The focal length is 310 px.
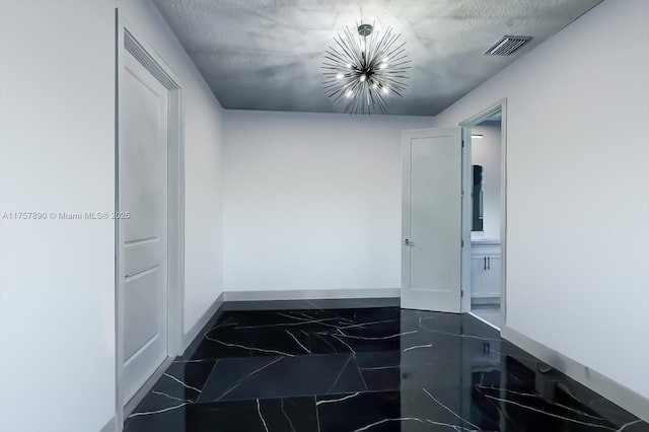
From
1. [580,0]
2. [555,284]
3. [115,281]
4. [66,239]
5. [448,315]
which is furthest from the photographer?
[448,315]

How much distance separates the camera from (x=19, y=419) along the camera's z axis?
1163 mm

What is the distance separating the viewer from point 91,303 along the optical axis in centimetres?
155

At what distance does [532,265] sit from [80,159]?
3401 mm

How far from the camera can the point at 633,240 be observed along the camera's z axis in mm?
1952

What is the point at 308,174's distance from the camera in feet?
14.6

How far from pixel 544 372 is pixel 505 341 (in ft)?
1.97

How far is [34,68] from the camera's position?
1212 mm

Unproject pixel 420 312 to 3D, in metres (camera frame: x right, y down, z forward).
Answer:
(1.24, 1.25, 3.98)

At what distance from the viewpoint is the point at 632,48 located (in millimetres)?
1945

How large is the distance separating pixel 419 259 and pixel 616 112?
2.49 m

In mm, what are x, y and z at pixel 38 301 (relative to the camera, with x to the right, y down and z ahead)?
(-1154, 345, 1237)

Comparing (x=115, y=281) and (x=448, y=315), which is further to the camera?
(x=448, y=315)

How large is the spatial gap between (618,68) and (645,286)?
1417mm

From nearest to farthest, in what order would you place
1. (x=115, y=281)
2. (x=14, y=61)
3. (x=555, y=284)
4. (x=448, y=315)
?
1. (x=14, y=61)
2. (x=115, y=281)
3. (x=555, y=284)
4. (x=448, y=315)

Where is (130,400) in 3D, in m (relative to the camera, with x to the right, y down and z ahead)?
(-1.28, 1.21, 2.02)

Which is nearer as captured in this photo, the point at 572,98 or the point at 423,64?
the point at 572,98

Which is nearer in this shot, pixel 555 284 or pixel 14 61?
pixel 14 61

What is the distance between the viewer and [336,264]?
14.9 feet

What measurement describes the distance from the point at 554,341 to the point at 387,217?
248 centimetres

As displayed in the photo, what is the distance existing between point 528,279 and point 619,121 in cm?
145

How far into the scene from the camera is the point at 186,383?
231 cm

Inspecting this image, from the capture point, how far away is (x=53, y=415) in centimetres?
131
